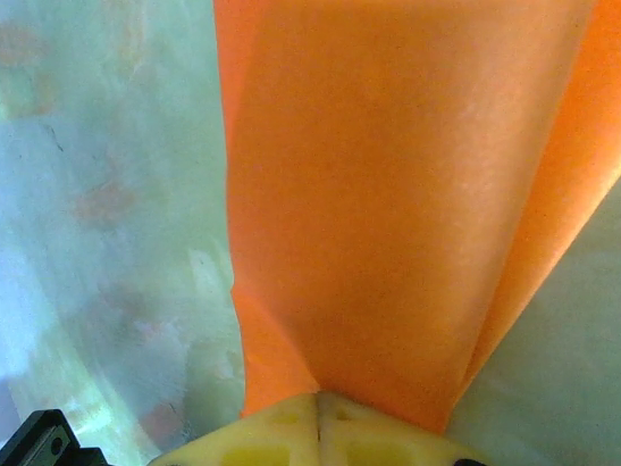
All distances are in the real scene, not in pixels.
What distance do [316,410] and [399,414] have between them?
1.5 centimetres

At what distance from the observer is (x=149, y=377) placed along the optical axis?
0.555 feet

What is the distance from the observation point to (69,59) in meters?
0.15

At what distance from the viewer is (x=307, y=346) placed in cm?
8.9

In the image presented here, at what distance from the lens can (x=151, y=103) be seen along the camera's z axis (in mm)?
116

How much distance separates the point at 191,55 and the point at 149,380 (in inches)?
4.95

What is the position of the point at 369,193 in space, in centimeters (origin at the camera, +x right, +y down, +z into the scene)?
(0.9, -0.6, 6.9)

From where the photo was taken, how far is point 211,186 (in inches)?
4.13

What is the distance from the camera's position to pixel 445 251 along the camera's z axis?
63 millimetres

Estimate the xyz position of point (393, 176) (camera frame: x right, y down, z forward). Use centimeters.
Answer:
(1.2, -0.8, 6.6)

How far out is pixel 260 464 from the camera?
0.07 metres

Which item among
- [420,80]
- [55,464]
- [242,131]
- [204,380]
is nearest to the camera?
[420,80]

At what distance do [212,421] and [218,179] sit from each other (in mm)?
81

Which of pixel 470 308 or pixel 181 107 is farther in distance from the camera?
pixel 181 107

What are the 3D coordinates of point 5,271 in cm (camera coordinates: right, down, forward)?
(-24.4, 3.0, 34.8)

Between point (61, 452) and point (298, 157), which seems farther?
point (61, 452)

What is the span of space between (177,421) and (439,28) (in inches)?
6.10

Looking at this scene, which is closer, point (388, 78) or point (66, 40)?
point (388, 78)

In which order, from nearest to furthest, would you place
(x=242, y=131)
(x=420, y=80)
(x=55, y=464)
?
(x=420, y=80)
(x=242, y=131)
(x=55, y=464)

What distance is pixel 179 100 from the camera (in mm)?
106

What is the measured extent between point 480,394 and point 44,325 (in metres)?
0.30

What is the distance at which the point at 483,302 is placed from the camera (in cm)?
6.1

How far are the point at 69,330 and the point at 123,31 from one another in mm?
185
